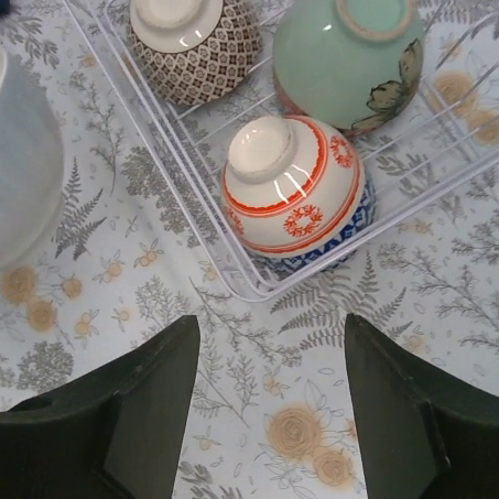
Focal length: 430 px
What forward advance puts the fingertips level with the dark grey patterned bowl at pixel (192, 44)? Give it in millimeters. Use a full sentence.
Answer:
The fingertips would draw level with the dark grey patterned bowl at pixel (192, 44) after a forward move of 259 mm.
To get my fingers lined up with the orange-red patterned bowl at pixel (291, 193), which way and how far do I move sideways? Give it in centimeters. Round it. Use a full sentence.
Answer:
Measured sideways from the fingers, the position of the orange-red patterned bowl at pixel (291, 193) is 1 cm right.
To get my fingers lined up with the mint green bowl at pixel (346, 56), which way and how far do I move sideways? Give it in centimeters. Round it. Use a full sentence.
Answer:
The left/right gap between the gripper fingers and the mint green bowl at pixel (346, 56) measures 5 cm right.
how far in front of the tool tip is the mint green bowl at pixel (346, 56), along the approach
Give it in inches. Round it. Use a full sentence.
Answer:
Along the tool axis, the mint green bowl at pixel (346, 56) sits beyond the tool tip by 8 in.
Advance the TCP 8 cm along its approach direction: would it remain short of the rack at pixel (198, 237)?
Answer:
Yes
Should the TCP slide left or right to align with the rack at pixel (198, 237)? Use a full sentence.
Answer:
The rack at pixel (198, 237) lies to the gripper's left.
